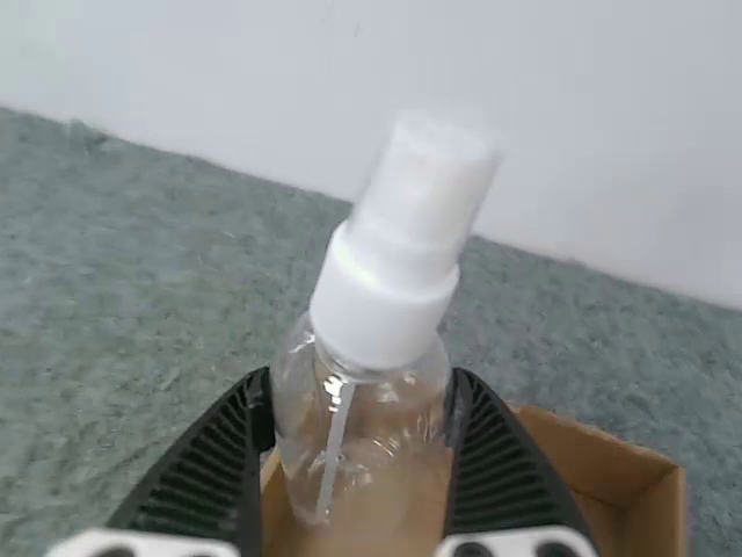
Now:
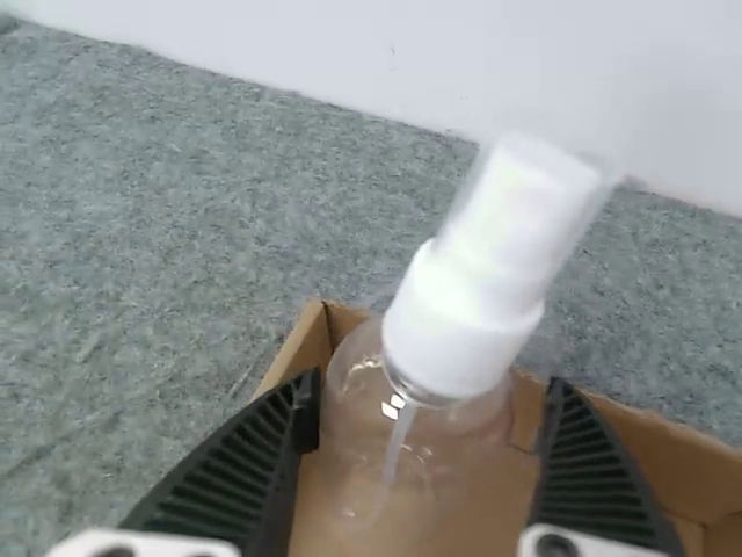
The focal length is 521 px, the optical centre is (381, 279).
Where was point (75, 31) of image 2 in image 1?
[150, 145]
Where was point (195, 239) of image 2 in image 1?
[245, 302]
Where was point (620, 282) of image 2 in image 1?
[563, 335]
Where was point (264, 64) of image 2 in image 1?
[296, 172]
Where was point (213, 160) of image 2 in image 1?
[258, 243]
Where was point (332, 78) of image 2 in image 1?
[347, 183]
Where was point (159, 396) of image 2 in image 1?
hidden
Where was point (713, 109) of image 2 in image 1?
[628, 209]
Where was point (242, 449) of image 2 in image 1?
on the gripper
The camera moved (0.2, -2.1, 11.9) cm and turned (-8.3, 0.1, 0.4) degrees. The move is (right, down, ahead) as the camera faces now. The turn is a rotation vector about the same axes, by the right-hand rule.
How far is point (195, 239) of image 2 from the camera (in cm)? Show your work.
Match in image 1: (245, 302)
Lens distortion: small
Without the rotation = (245, 302) rotated by (8.3, -0.1, -0.4) degrees = (243, 227)
Disparity in x = 243 − 195 = 48 px
Pixels from centre = 243 − 381 = -138 px
Depth = (focal length × move right − pixels from centre × move ahead) / disparity = (521 × 0.2 − (-138) × 11.9) / 48 = (104.2 − (-1642.2)) / 48 = 1746.4 / 48 = 36.4 cm
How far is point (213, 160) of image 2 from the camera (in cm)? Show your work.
Match in image 1: (258, 243)
Lens distortion: small
Without the rotation = (258, 243) rotated by (8.3, -0.1, -0.4) degrees = (254, 167)
Disparity in x = 254 − 213 = 41 px
Pixels from centre = 254 − 381 = -127 px
Depth = (focal length × move right − pixels from centre × move ahead) / disparity = (521 × 0.2 − (-127) × 11.9) / 41 = (104.2 − (-1511.3)) / 41 = 1615.5 / 41 = 39.4 cm
